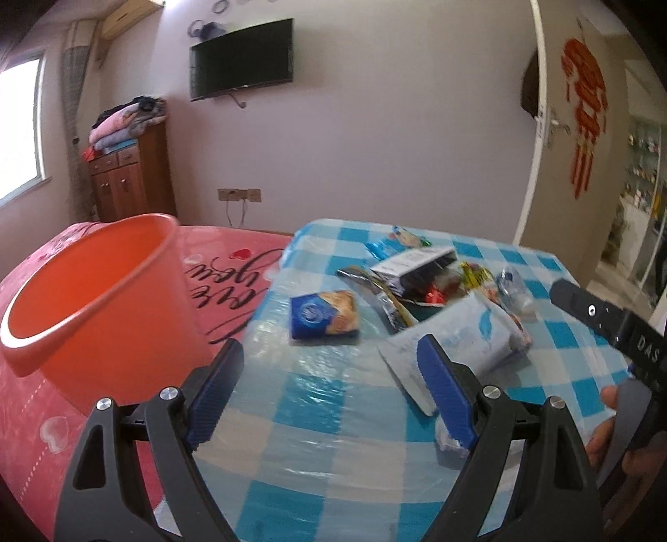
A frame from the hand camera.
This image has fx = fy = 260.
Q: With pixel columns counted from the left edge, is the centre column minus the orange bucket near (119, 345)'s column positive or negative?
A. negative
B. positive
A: B.
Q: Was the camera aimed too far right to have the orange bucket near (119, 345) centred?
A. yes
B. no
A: A.
